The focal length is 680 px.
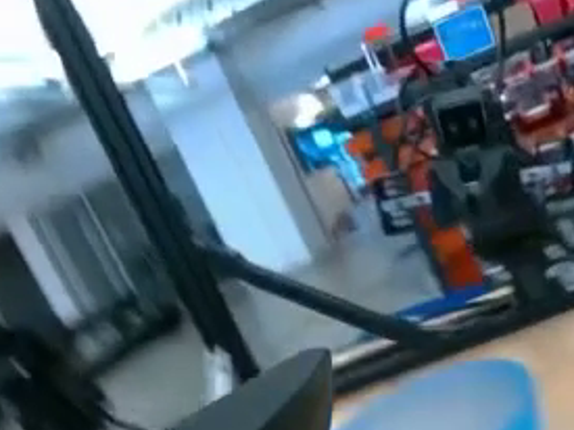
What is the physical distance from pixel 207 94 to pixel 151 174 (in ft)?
15.583

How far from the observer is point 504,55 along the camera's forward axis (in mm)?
2258

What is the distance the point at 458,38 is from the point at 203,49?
3.313 meters

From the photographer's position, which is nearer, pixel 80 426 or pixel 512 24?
pixel 80 426

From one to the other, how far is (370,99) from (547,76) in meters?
0.916

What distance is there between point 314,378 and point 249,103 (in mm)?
5343

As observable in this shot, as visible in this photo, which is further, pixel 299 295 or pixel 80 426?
pixel 80 426

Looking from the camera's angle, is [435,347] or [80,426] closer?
[435,347]

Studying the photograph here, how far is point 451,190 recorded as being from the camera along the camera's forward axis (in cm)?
54.8

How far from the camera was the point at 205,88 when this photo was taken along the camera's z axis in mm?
5446

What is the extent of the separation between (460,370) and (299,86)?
4.835 metres

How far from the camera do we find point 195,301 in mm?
811

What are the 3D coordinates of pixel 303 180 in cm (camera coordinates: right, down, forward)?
(15.3, -26.5, 536.9)

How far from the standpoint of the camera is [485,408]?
498 millimetres

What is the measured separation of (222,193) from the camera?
5.536 meters

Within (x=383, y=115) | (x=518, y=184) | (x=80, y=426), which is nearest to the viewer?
(x=518, y=184)

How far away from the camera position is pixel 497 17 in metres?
2.262

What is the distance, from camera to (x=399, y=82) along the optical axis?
9.792ft

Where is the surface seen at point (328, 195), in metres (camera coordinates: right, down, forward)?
(0.345, -0.154, 5.357)

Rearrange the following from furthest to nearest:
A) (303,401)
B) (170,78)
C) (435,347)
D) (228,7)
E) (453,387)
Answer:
(170,78) → (228,7) → (435,347) → (453,387) → (303,401)

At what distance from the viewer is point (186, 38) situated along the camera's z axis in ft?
16.727

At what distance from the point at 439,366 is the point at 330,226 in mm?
4677

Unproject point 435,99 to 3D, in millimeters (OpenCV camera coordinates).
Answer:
(135, -106, 605)
